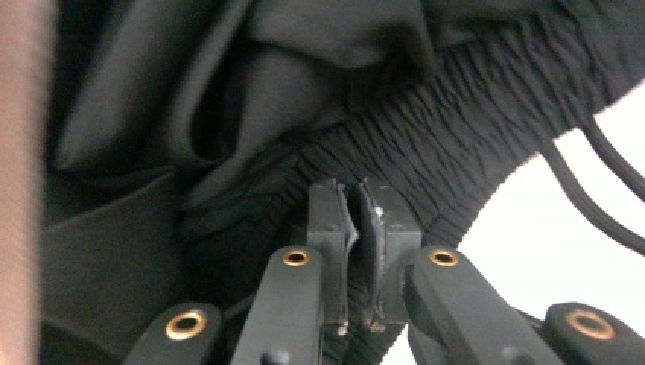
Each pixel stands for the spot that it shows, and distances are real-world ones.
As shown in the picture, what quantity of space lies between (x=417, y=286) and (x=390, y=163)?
5.9 cm

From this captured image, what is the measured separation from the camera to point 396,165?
11.8 cm

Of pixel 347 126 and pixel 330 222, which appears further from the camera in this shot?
pixel 347 126

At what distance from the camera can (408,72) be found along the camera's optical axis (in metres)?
0.113

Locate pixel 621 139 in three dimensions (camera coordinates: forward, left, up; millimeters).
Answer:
(115, -105, 15)

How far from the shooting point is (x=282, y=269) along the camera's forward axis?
0.215 feet

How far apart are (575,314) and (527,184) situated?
7.7cm

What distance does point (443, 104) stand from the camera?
116 mm

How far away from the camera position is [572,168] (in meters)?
0.119

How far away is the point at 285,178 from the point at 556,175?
0.323 ft

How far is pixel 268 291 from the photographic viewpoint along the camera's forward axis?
60 millimetres

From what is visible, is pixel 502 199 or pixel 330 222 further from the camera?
pixel 502 199

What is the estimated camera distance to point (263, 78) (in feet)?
0.290

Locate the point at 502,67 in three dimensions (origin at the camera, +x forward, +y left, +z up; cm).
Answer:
(11.1, -6.1, 3.9)

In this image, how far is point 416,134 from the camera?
11.8 cm

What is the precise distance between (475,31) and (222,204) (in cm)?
10.1

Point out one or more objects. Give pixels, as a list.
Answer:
- black garment (305, 114)

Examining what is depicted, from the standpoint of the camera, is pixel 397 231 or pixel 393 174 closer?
pixel 397 231
